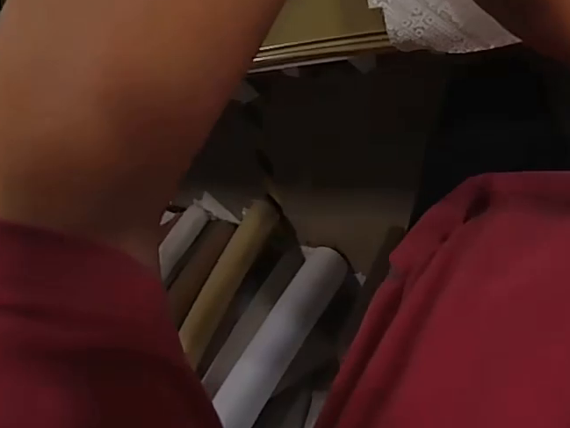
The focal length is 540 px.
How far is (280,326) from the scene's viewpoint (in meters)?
1.522

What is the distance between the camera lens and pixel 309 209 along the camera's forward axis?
1638 millimetres

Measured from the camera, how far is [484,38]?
311 millimetres

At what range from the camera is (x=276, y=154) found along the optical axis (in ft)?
5.146

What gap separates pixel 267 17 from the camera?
0.173 m

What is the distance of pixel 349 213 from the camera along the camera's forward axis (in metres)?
1.607

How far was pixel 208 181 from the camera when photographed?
1.801m

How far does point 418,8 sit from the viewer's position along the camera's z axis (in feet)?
1.047
